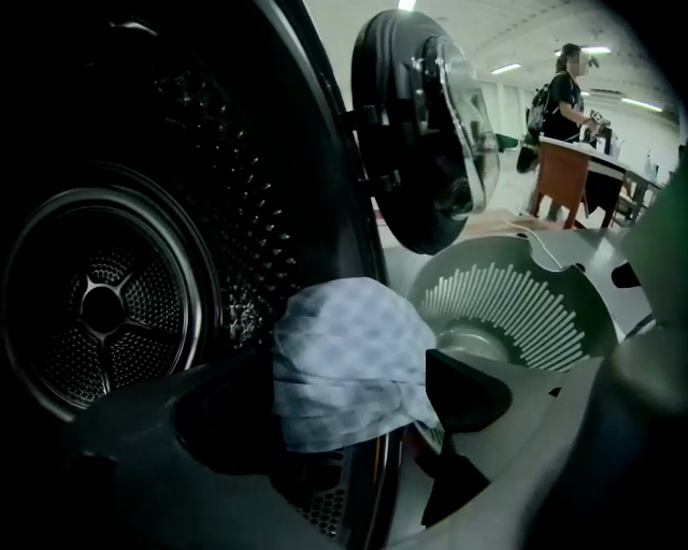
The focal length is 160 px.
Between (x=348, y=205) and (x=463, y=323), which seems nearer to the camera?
(x=348, y=205)

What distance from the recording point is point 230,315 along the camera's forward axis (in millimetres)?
365

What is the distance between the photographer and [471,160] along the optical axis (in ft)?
0.457

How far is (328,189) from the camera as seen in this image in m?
0.134

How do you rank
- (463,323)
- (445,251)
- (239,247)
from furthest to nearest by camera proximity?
(463,323) → (239,247) → (445,251)

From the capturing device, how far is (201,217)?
314 millimetres

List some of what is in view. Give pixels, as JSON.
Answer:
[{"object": "cloth", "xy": [349, 361]}]

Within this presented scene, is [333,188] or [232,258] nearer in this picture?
[333,188]

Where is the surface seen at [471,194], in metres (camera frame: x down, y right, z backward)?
(-0.106, 0.164, -0.172)

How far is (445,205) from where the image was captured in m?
0.193

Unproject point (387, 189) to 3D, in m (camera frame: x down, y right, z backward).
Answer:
(-0.087, 0.041, -0.153)

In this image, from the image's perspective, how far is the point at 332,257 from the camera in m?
0.174

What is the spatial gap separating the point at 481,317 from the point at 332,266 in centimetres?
42.6

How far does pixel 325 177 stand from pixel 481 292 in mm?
390

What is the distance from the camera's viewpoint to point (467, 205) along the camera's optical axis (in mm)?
188

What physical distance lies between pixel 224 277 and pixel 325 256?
36.1cm

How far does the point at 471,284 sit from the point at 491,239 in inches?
4.28

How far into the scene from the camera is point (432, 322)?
0.362 meters
